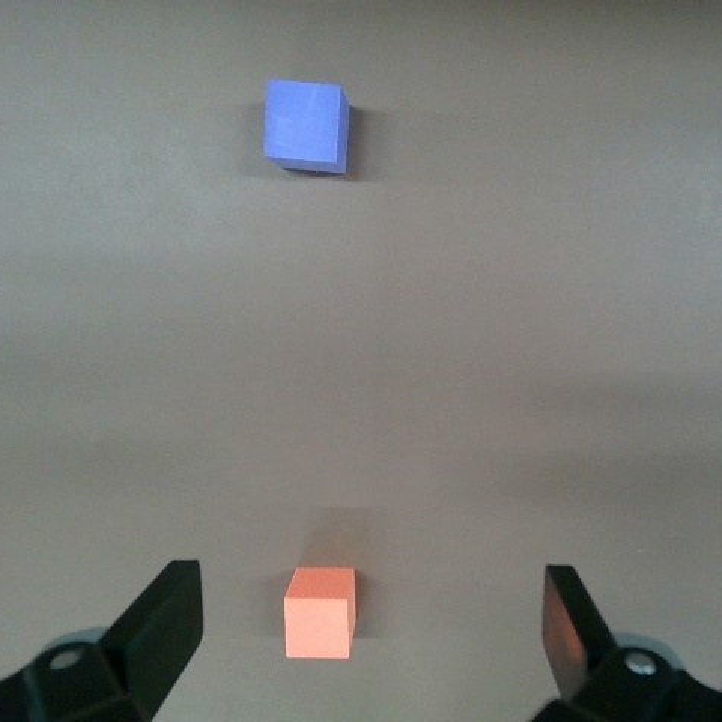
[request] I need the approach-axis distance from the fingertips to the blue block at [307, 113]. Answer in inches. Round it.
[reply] 13
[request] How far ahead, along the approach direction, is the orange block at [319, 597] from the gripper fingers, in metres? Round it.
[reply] 0.36
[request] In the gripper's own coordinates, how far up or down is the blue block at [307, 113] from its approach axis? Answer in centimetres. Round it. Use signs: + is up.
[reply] 23
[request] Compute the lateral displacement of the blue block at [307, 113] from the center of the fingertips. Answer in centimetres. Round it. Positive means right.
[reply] -7
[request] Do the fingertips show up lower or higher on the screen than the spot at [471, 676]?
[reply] higher
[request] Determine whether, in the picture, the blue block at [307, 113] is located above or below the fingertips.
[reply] above
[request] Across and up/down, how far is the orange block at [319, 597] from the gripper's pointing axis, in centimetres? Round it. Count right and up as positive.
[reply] [-8, -21]
